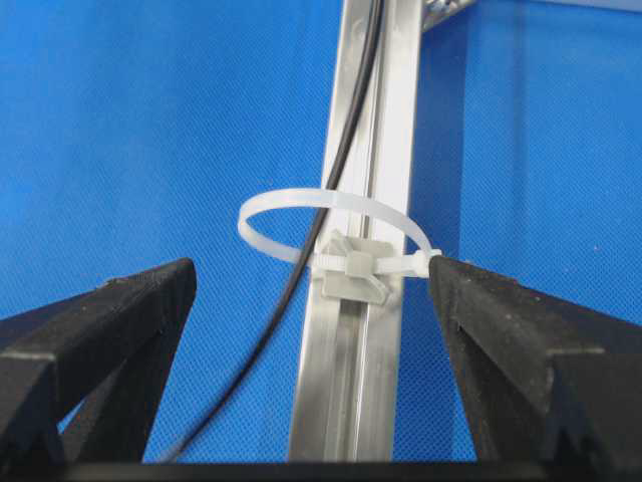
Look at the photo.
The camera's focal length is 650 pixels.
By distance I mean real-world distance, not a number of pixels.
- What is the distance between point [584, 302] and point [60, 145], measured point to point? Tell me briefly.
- Looks like 203 millimetres.
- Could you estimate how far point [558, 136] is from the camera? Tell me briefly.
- It's roughly 256 millimetres from the lens.
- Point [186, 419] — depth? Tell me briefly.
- It's roughly 212 millimetres from the lens.
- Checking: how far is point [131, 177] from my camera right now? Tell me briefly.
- Approximately 246 millimetres.
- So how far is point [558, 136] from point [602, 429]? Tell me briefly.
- Best guess: 198 millimetres.
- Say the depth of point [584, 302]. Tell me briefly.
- The camera is 229 millimetres from point [584, 302].
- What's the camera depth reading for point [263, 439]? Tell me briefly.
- Roughly 210 millimetres from the viewpoint.
